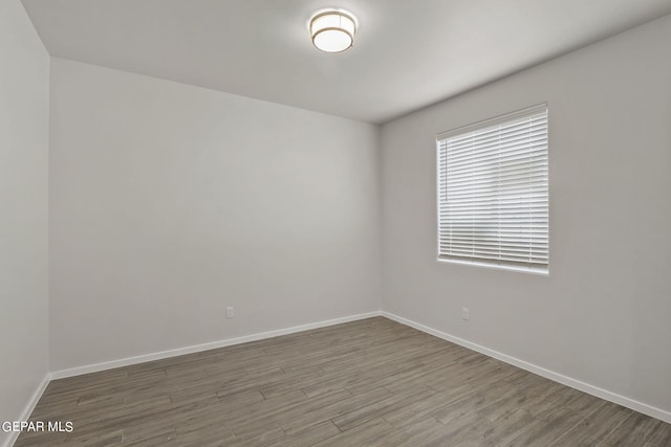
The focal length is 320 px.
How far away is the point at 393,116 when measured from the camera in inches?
167

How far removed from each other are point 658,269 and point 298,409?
2.65m

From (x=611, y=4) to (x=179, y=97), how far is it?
3503 mm

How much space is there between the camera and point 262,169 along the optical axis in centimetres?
367

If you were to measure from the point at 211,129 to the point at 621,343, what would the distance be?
4.01 meters

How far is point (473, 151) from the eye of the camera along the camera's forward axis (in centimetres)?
340

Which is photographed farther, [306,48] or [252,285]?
[252,285]

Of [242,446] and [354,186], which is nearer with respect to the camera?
[242,446]

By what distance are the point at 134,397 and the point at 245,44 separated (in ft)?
9.31

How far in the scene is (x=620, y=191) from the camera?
7.58 ft

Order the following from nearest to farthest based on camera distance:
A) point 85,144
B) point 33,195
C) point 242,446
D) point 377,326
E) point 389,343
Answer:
point 242,446
point 33,195
point 85,144
point 389,343
point 377,326

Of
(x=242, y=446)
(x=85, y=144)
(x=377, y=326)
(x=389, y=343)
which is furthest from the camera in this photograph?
(x=377, y=326)

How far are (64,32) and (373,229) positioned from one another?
371 cm

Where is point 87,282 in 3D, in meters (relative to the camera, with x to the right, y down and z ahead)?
(-2.18, 0.52, 2.79)

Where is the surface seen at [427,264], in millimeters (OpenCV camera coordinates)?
(1129, 503, 3908)

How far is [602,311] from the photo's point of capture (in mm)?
2404

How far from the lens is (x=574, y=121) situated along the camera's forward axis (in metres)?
2.55

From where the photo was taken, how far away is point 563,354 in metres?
2.61

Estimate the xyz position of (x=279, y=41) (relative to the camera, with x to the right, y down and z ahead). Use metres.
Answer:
(-0.43, -1.40, 2.43)

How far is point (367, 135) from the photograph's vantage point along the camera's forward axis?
450 cm

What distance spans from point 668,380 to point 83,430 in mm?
3812

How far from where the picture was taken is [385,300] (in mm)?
4578

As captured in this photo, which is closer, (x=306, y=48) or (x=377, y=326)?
(x=306, y=48)
